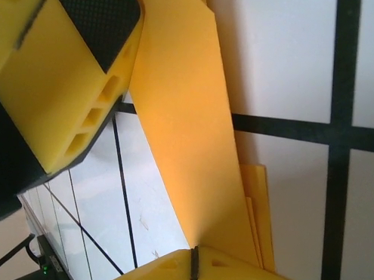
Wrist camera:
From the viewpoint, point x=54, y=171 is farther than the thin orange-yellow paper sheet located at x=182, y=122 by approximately 22 millimeters.
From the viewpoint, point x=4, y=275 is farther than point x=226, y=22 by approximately 565 millimeters.
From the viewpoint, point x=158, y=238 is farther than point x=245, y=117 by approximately 51 millimeters.
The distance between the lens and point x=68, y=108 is 93 millimeters.
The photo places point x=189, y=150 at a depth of 85 millimeters.
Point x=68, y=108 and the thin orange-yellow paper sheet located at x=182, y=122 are 37 millimeters apart.
